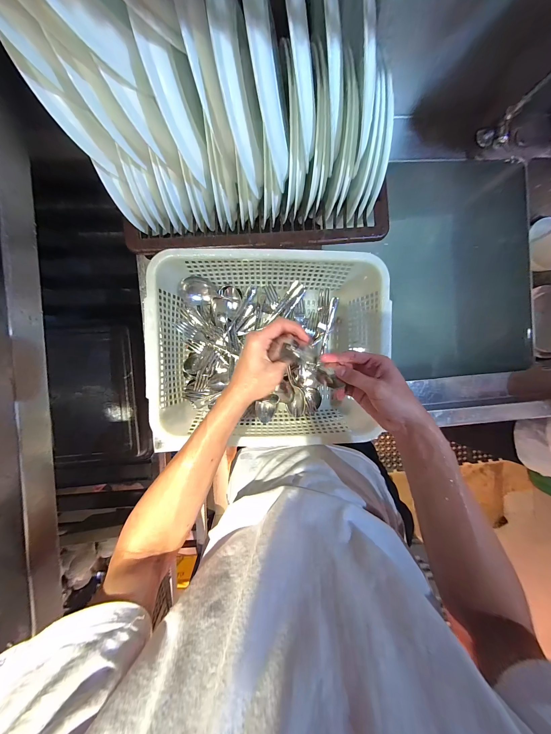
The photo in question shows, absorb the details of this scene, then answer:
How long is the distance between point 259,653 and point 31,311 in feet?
1.329

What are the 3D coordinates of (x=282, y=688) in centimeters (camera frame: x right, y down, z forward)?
(0.4, 21.8, 17.0)

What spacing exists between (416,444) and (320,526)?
0.526 feet

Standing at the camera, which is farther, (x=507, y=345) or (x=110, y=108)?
(x=507, y=345)

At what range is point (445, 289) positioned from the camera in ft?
2.602

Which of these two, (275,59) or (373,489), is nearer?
(275,59)

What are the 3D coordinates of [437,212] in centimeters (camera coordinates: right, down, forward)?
(49.4, -47.2, 76.5)

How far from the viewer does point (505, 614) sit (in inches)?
10.16

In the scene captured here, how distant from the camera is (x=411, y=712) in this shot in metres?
0.165

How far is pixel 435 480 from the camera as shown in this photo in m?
0.307

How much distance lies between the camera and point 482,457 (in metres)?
1.462

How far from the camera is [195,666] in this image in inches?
7.43

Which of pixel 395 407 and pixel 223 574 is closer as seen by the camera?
pixel 223 574

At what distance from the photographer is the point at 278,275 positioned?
20.26 inches

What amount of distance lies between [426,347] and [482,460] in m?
1.127

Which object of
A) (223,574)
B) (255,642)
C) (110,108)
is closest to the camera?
(255,642)

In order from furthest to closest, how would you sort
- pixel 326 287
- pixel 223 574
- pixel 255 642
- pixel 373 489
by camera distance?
pixel 326 287 > pixel 373 489 > pixel 223 574 > pixel 255 642

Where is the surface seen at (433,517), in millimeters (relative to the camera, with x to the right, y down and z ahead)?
(191, 183, 304)

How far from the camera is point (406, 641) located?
0.205 metres

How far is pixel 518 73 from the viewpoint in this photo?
0.523m

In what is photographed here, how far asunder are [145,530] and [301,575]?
187 millimetres

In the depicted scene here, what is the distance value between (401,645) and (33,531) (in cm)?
39.6

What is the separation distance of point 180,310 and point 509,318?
0.809 meters
